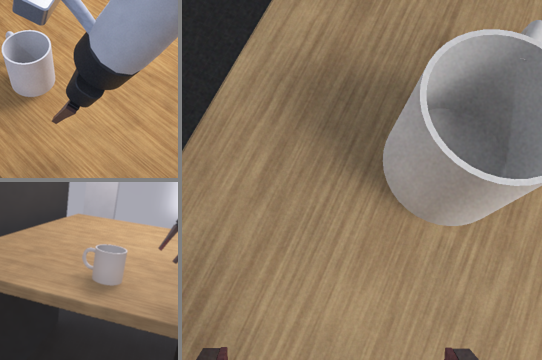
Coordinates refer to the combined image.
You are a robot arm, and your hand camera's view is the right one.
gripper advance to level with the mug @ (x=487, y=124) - 14.8 cm.
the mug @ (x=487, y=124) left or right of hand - Right.
